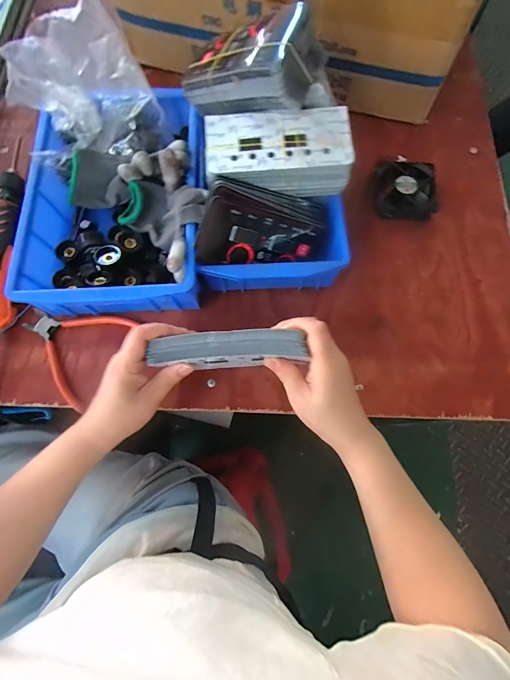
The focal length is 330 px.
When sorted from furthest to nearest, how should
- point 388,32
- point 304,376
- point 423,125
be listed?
1. point 423,125
2. point 388,32
3. point 304,376

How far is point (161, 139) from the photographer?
1.374ft

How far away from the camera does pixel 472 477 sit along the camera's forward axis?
100.9 cm

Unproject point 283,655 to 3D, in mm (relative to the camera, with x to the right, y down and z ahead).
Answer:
(15, 169, 184)

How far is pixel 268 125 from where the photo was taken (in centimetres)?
35.1

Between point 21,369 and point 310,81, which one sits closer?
point 310,81

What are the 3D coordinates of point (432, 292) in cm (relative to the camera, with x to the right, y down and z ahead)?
(23.4, -6.3, 43.3)

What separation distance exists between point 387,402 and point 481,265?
0.231 metres

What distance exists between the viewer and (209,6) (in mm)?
429

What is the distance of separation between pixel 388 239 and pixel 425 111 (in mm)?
226

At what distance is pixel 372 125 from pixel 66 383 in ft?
1.911

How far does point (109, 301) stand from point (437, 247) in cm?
42.8

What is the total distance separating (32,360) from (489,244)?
62.2 centimetres

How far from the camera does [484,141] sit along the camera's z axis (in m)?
0.492

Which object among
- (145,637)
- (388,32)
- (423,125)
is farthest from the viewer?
(423,125)

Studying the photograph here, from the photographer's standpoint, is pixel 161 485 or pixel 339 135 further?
pixel 161 485

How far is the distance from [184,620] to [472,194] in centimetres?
58.2

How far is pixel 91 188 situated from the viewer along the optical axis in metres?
0.414

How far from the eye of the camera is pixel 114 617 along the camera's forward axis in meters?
0.207

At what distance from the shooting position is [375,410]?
0.398 m

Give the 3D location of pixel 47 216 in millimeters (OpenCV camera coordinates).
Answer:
(-264, -158, 418)

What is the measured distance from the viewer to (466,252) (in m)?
0.446

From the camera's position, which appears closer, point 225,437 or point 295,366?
point 295,366
